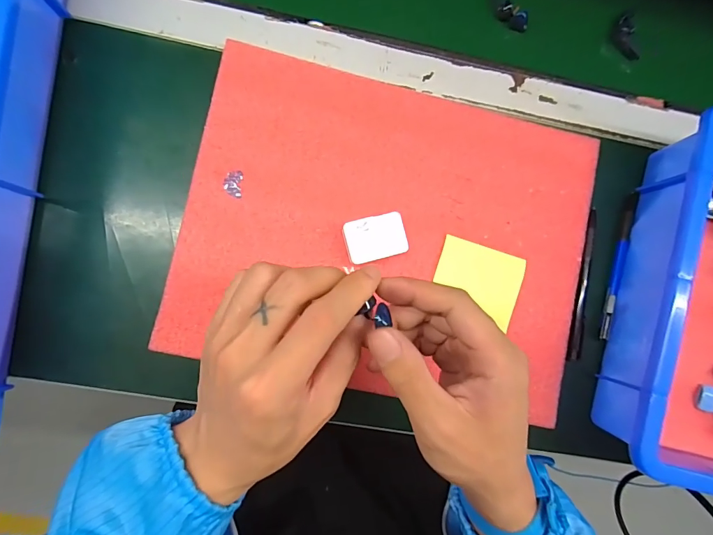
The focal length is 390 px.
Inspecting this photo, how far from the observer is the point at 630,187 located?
37.2 centimetres

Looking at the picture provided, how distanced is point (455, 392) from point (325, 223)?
0.182 meters

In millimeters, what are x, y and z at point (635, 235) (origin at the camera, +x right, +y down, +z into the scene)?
(257, -30, 362)

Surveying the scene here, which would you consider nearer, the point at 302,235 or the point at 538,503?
the point at 538,503

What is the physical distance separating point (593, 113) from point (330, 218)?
274 millimetres

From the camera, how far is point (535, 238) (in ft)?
1.164

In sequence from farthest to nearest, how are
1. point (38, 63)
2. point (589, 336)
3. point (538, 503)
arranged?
point (589, 336) > point (38, 63) > point (538, 503)

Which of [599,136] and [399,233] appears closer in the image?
[399,233]

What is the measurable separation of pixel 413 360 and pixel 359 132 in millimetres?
218

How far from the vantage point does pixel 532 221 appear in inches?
14.03

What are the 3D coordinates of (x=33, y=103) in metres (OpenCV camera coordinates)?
(-0.246, -0.125, 0.300)

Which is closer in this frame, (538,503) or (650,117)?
(538,503)

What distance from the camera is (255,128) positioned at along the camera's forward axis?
33.5 cm

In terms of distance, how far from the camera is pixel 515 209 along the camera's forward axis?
1.166ft

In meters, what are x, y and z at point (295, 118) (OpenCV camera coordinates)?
(-0.052, -0.128, 0.338)

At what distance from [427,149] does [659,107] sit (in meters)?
0.238

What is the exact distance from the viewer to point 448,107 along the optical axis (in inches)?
13.97

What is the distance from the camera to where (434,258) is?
0.345 metres

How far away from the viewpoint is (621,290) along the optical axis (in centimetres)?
35.8

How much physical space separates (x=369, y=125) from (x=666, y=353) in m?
0.292

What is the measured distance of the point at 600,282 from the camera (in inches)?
14.36

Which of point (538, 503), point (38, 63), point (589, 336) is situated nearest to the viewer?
point (538, 503)

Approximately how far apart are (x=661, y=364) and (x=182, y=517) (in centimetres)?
33.2
